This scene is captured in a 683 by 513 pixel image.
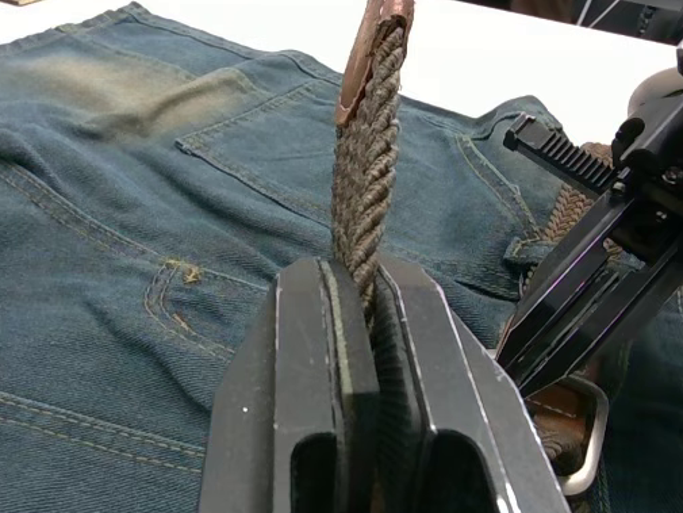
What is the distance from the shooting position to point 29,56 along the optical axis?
0.38 meters

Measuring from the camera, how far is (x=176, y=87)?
351 millimetres

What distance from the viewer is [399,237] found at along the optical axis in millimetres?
265

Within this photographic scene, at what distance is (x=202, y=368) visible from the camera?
0.592 feet

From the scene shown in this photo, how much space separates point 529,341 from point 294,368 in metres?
0.12

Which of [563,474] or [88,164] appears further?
[88,164]

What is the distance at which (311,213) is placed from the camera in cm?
26.9

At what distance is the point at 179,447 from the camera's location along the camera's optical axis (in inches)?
6.39

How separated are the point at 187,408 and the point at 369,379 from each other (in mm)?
129

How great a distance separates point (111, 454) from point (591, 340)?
0.494ft

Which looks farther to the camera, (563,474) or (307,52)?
(307,52)

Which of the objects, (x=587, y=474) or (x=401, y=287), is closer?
(x=401, y=287)

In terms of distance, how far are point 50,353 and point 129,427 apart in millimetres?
45

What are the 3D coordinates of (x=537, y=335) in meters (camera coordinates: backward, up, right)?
(-0.165, -0.024, 0.060)

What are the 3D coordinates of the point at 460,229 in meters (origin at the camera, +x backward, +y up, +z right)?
(-0.274, 0.014, 0.060)

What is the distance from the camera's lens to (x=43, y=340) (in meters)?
0.19

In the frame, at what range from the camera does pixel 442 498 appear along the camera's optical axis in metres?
0.06

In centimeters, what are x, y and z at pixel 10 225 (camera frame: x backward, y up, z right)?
(-22.5, 1.4, -14.8)

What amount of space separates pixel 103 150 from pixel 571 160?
0.23m

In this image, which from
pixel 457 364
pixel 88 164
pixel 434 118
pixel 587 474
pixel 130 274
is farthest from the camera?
pixel 434 118

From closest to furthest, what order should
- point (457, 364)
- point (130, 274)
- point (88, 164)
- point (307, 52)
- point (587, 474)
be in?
1. point (457, 364)
2. point (587, 474)
3. point (130, 274)
4. point (88, 164)
5. point (307, 52)

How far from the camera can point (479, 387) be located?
2.51 inches

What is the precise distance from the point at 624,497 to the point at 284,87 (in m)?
0.32
